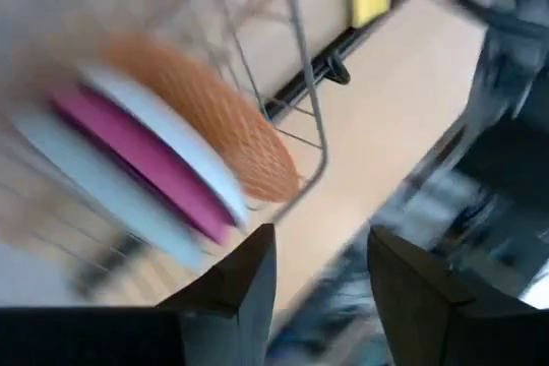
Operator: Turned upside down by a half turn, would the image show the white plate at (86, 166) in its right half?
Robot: yes
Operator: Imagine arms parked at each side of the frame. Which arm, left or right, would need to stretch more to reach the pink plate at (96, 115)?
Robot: right
